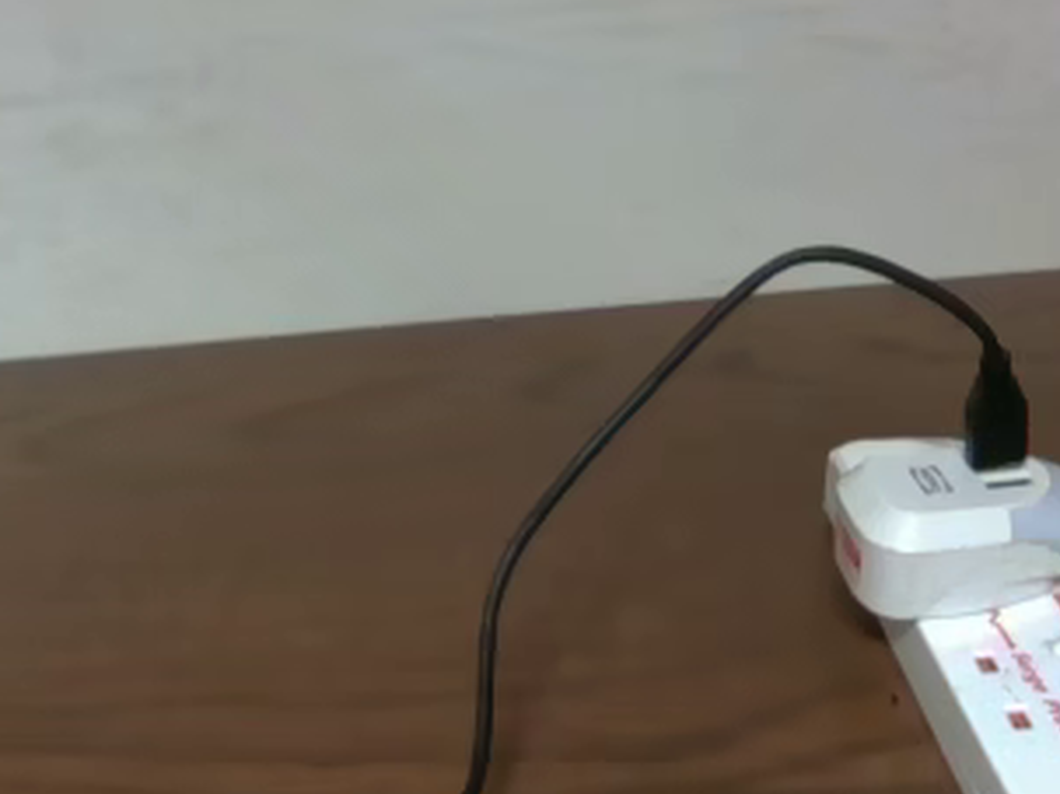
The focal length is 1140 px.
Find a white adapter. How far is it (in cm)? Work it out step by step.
Pixel: (956, 536)
Opposite edges: (960, 445), (960, 613)
Apparent size = 613 - 445 = 168 px
Actual size ≈ 5.1 cm
Distance = focal length · actual size / apparent size = 1140 · 5.1 / 168 = 34.6 cm
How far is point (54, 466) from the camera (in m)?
0.53
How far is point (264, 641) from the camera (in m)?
0.40
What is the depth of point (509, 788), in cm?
32.8
